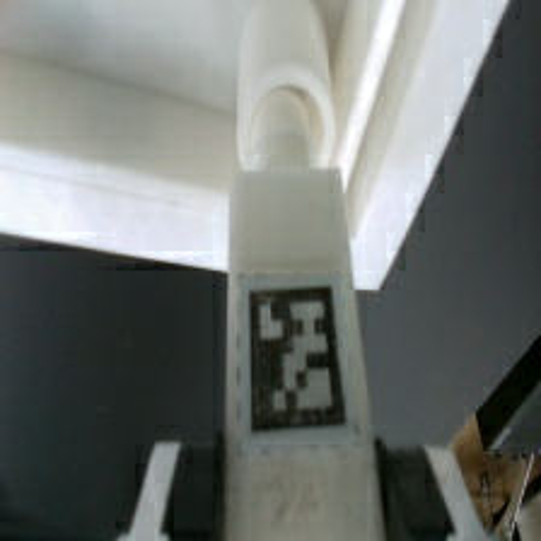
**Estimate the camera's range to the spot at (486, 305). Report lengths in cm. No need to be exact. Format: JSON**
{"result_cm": 23}

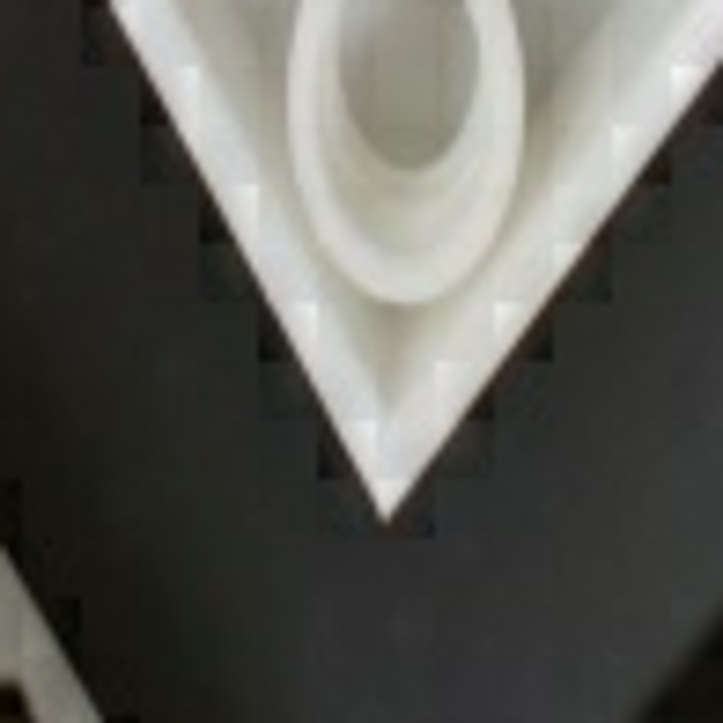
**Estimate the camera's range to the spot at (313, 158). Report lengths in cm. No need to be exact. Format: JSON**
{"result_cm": 16}

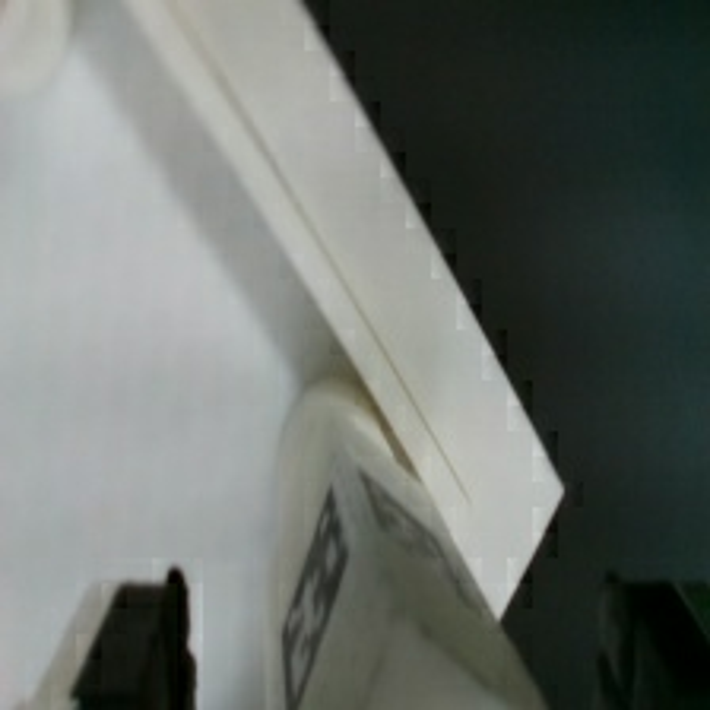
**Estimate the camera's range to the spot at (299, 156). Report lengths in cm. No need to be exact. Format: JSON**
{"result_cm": 12}

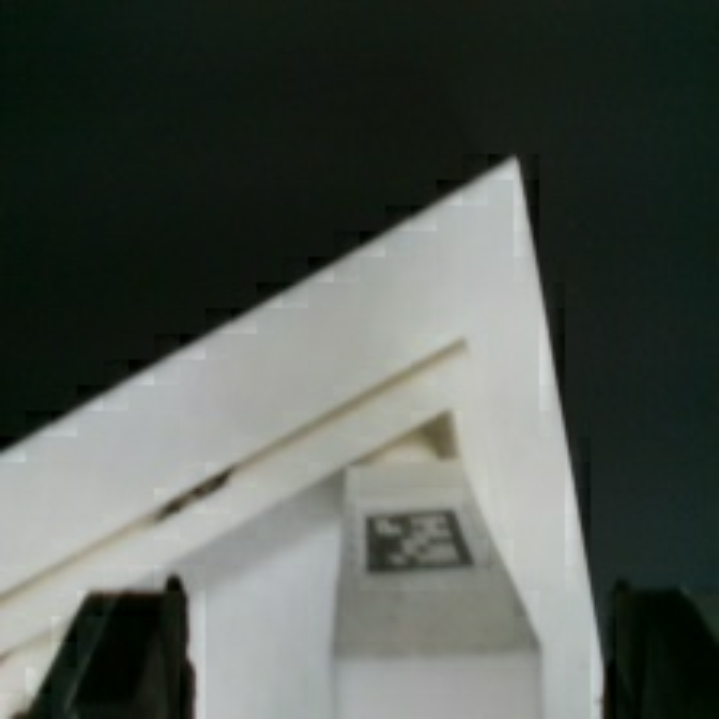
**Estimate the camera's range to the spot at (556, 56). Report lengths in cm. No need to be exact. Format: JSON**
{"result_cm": 15}

